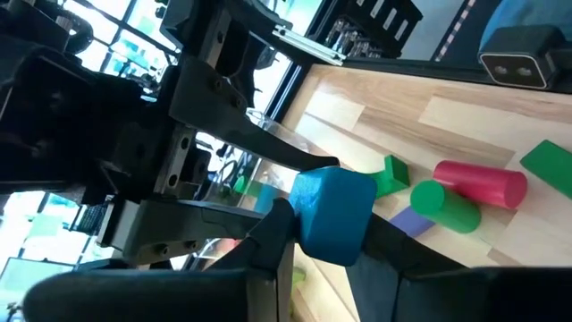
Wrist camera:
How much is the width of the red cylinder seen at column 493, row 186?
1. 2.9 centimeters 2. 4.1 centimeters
1
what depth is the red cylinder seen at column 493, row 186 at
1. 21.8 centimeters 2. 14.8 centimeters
1
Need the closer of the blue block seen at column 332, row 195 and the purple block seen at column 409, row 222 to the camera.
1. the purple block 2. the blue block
2
